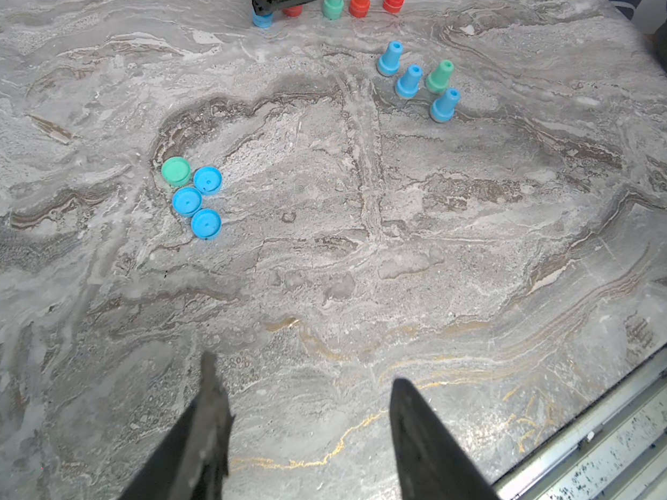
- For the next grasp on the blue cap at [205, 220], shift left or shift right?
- Left.
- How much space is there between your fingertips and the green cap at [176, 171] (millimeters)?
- Roughly 285mm.
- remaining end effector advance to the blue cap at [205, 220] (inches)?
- Roughly 8.6in.
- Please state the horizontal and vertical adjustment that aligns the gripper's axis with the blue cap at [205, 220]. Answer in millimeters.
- Left 94mm, down 76mm.
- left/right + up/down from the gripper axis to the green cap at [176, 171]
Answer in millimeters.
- Left 126mm, down 46mm.
